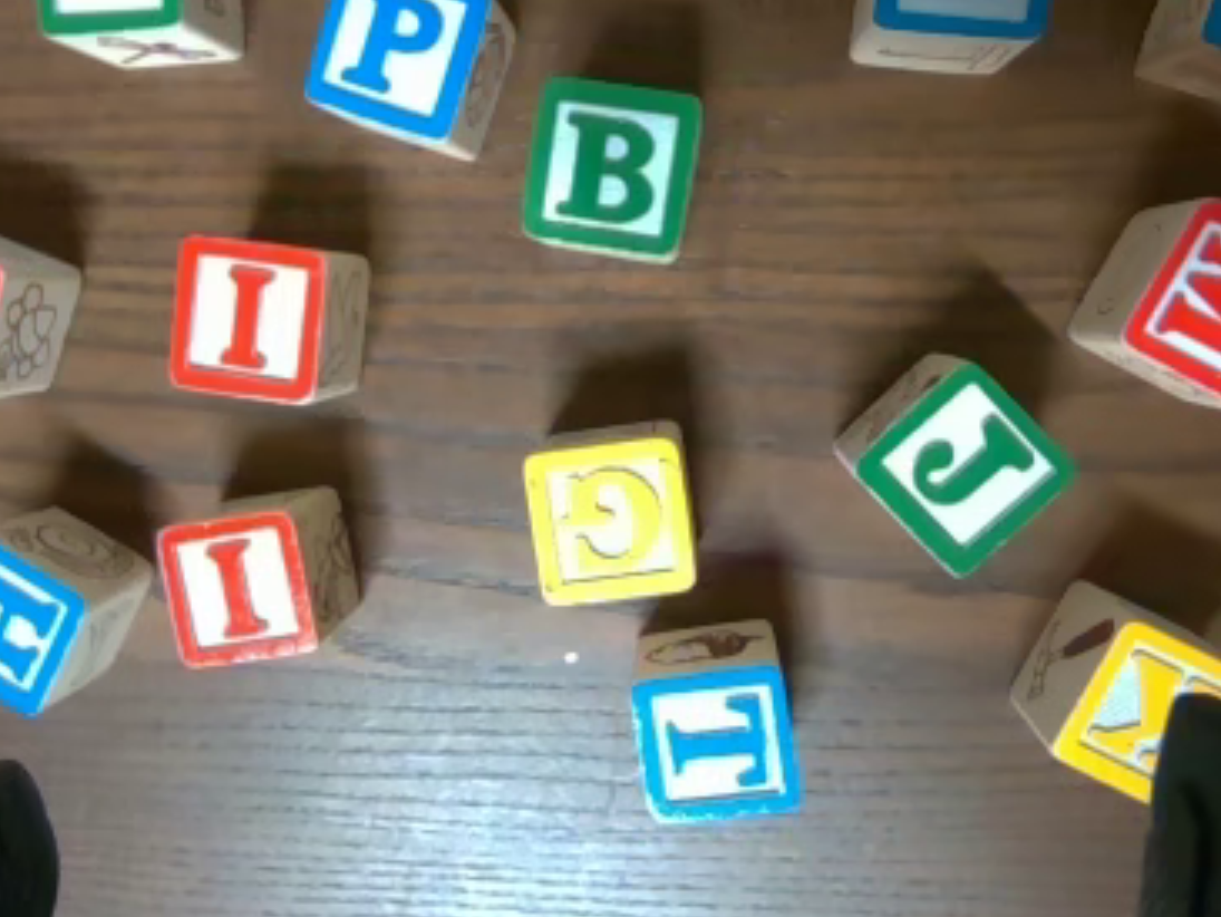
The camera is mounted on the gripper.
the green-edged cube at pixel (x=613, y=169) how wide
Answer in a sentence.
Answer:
To fit around the green-edged cube at pixel (x=613, y=169), the fingers should spread 30 millimeters.
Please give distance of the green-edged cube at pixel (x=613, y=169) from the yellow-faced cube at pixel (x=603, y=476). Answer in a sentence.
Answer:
distance from the green-edged cube at pixel (x=613, y=169) to the yellow-faced cube at pixel (x=603, y=476) is roughly 58 millimeters
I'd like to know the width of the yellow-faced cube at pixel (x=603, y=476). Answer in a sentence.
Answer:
The estimated width of the yellow-faced cube at pixel (x=603, y=476) is 30 millimeters.
